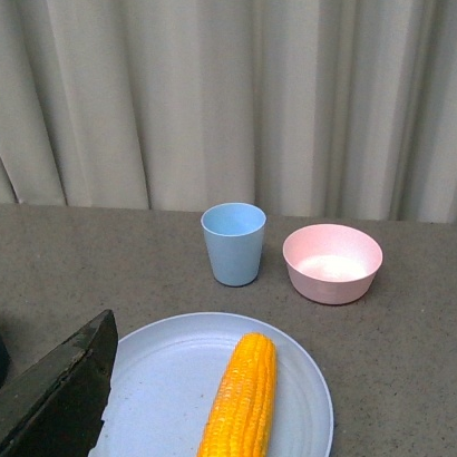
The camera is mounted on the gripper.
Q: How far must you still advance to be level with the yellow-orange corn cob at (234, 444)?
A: about 11.7 centimetres
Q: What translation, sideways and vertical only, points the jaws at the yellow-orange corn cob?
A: left by 2.2 centimetres; down by 22.4 centimetres
